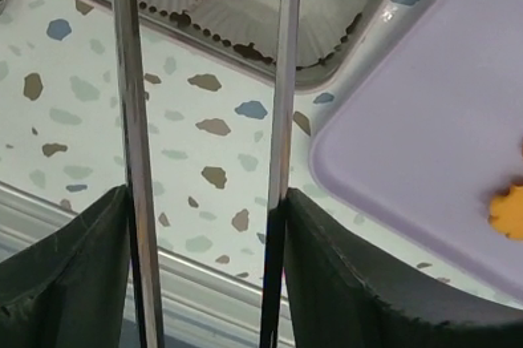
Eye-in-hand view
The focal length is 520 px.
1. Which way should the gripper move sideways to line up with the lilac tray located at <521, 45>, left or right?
right
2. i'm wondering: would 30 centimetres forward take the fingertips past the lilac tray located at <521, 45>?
yes
